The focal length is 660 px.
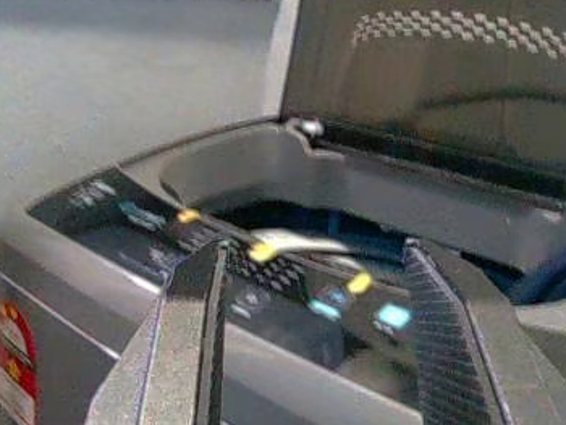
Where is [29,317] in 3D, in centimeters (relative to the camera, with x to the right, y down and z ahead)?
(-20.6, 8.5, 52.7)

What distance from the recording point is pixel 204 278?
94 millimetres

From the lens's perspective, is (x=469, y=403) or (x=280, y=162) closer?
(x=469, y=403)

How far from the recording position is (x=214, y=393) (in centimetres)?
8.0

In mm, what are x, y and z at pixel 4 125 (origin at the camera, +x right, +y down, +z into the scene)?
(-296, -92, 675)

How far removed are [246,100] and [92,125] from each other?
270mm

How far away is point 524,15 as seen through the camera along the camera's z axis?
0.633 meters

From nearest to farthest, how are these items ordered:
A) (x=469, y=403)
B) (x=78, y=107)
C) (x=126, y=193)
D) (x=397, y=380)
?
(x=469, y=403) < (x=397, y=380) < (x=126, y=193) < (x=78, y=107)

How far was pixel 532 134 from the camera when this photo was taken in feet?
2.165

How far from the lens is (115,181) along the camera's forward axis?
585 millimetres

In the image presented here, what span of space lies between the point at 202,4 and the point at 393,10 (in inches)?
10.50

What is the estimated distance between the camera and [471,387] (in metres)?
0.081

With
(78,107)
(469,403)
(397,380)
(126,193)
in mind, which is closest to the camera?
(469,403)

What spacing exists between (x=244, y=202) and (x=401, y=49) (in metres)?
0.245

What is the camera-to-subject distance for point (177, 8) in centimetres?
81.1

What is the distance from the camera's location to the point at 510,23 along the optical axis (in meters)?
0.643

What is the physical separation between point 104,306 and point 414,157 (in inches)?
15.82

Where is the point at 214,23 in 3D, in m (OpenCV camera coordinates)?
(-0.094, -0.255, 0.867)

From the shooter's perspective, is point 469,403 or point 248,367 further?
point 248,367

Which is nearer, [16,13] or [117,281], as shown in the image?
[117,281]

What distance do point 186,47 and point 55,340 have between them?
461 millimetres

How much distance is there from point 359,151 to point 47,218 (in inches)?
14.36

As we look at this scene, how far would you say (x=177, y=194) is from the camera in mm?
668
